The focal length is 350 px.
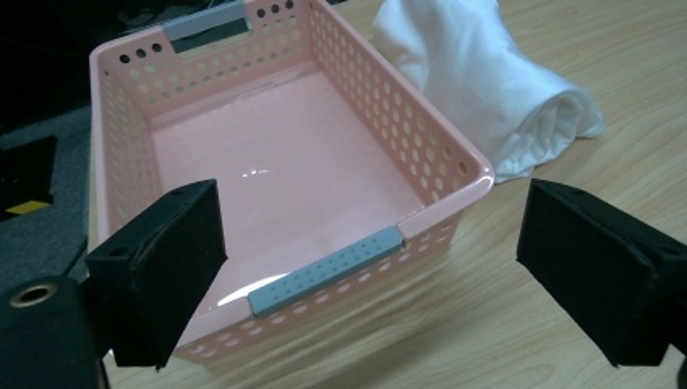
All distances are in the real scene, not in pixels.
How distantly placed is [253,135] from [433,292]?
22.1cm

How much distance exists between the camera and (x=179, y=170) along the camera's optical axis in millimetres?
326

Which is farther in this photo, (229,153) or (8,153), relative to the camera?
(8,153)

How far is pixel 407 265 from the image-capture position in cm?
25.0

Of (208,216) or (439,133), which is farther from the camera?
(439,133)

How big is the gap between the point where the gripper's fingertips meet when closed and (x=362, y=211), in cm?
16.8

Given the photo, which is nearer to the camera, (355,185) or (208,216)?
(208,216)

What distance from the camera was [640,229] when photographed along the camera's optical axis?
0.069 meters

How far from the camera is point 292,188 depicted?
11.84 inches

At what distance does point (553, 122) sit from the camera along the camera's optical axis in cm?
24.7

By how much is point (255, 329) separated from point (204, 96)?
0.268 m

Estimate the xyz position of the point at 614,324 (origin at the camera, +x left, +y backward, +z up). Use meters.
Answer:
(-0.053, -0.068, -0.025)

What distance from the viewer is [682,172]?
0.276 metres

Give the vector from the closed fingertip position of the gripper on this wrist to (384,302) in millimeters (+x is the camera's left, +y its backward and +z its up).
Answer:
(-18, -126, -66)

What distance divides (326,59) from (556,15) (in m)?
0.288

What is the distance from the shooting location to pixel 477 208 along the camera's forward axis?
27.5cm

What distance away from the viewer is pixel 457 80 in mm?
264

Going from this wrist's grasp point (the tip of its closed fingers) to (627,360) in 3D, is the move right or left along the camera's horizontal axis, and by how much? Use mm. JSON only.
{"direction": "right", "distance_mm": 45}

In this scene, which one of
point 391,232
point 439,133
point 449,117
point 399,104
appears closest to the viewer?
point 391,232

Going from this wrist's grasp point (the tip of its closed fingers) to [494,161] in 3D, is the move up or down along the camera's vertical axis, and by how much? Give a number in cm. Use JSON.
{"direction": "up", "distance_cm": 3.1}

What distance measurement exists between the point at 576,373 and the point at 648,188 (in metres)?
0.162

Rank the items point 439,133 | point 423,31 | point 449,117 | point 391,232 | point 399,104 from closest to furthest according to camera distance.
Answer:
point 391,232
point 439,133
point 399,104
point 449,117
point 423,31

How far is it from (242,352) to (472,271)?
16.5 cm

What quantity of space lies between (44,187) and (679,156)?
1547 mm

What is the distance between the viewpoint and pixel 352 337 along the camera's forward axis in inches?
8.98

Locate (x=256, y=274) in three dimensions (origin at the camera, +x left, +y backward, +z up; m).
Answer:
(0.064, -0.259, -0.059)

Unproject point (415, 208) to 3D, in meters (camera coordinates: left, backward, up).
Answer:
(-0.057, -0.277, -0.011)
